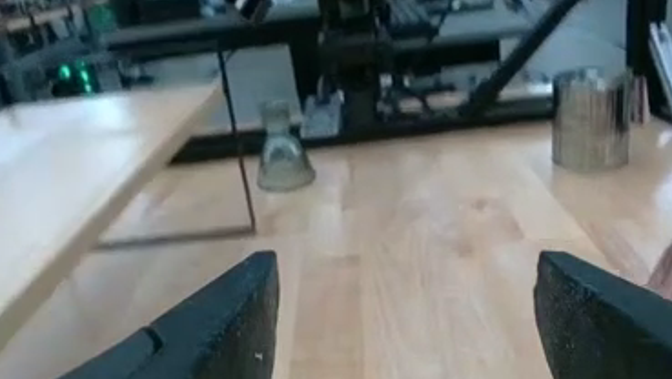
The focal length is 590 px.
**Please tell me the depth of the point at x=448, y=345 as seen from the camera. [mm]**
Around 379 mm.

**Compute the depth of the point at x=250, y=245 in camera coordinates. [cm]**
Depth: 54.4 cm.

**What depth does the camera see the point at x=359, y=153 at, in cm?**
Estimated at 73.1 cm.

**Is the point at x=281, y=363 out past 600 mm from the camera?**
no

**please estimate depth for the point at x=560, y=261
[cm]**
Depth: 9.8 cm.

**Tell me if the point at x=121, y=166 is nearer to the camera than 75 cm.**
yes

